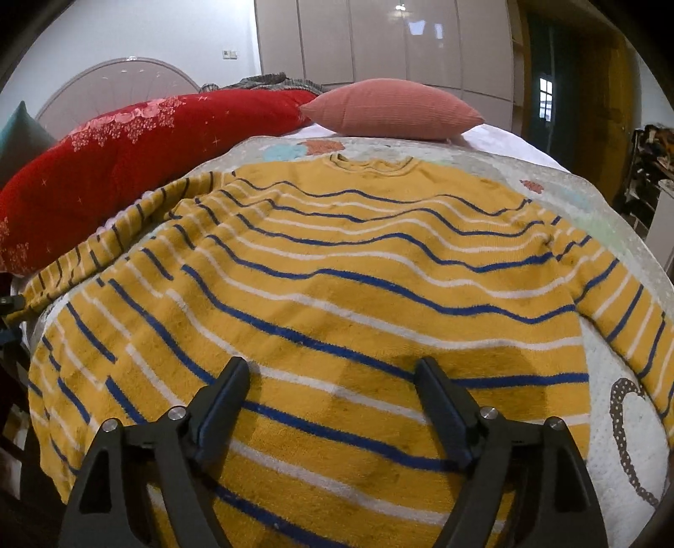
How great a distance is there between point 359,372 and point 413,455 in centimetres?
4.1

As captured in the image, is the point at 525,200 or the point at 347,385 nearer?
the point at 347,385

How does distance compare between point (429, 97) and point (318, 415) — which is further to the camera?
point (429, 97)

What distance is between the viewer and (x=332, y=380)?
0.101 m

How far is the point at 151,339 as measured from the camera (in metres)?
0.110

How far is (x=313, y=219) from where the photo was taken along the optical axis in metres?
0.219

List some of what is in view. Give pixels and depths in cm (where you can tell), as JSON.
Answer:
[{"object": "long red pillow", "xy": [127, 160]}, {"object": "pale quilt", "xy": [608, 213]}, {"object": "pink cushion", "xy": [394, 110], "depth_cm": 46.1}, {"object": "yellow striped sweater", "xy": [337, 270], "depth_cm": 14.3}]

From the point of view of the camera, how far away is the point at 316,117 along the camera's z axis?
1.700 ft

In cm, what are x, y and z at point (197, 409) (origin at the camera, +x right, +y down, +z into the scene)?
(-4.5, 4.0, 7.1)

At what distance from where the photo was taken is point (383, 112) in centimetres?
47.1

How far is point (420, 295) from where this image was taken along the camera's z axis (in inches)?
5.13

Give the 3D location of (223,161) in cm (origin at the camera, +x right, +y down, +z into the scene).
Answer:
(-23.6, -28.1, 47.6)

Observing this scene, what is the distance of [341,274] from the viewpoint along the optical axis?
140mm

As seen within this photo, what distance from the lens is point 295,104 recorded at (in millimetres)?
771

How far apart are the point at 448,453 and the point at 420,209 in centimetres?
16.5

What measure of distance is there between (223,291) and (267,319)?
0.046 metres

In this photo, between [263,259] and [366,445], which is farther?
[263,259]
